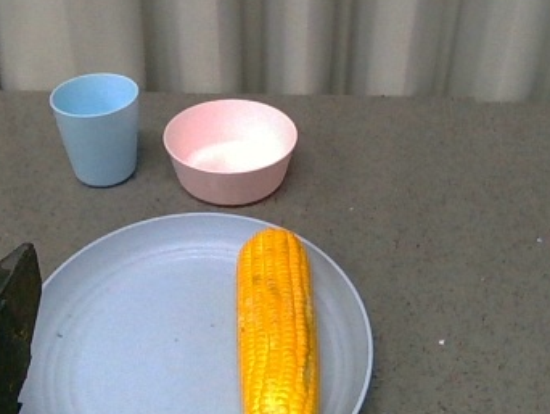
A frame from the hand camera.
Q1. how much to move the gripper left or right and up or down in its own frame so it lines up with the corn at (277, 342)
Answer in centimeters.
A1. Right by 1.5 cm, down by 22.7 cm.

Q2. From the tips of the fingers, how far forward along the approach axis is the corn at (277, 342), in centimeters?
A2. Roughly 17.8 cm.

